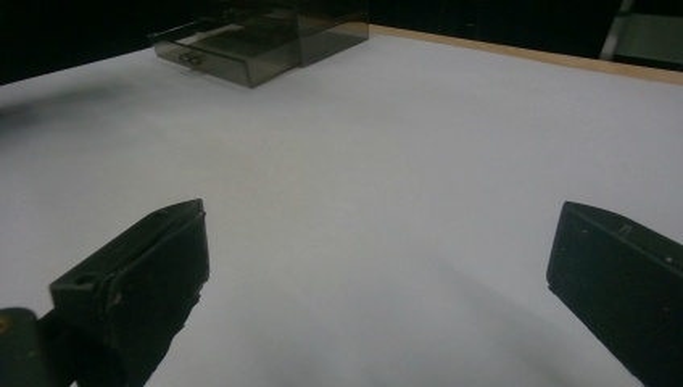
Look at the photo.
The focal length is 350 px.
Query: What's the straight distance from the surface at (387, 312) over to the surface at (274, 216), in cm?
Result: 9.4
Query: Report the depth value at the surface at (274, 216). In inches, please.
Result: 8.7
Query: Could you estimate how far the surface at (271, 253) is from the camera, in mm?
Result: 196
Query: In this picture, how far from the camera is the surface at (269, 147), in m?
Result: 0.285
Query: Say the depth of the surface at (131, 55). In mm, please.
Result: 518
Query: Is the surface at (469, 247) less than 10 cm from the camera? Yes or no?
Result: no
